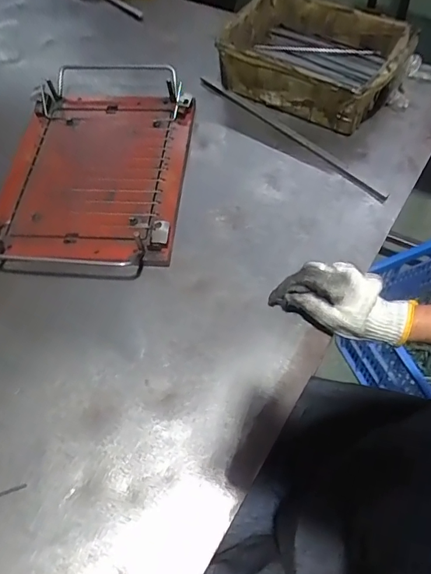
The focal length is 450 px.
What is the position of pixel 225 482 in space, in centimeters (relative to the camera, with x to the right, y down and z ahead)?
(1.0, 19.8, 43.8)

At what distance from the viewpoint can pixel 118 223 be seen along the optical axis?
590 mm

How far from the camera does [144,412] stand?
47.2 cm

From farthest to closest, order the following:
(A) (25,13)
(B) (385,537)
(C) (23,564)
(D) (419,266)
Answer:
(D) (419,266) → (A) (25,13) → (C) (23,564) → (B) (385,537)

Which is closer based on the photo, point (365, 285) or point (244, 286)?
point (365, 285)

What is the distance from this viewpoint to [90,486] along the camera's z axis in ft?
1.440

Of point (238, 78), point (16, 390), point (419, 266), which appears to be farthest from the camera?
point (419, 266)

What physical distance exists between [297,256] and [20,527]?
420 millimetres

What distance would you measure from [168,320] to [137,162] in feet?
0.821

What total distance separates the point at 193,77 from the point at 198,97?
40mm

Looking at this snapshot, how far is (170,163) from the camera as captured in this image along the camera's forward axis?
638mm

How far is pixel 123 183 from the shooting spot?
2.069 ft

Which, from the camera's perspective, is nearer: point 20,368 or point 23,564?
point 23,564

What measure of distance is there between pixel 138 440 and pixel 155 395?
0.050m

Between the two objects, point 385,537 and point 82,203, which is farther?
point 82,203

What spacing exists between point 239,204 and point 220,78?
0.247 meters

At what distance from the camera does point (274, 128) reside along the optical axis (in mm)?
678

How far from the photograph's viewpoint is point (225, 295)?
54.1 cm

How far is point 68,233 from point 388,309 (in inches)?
15.90

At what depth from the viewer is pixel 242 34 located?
730mm

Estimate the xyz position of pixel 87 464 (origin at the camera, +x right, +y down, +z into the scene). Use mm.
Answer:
(-130, 180, 449)

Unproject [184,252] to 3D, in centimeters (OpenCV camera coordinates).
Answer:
(-3.9, -4.2, 57.2)

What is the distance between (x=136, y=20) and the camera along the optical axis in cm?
84.9
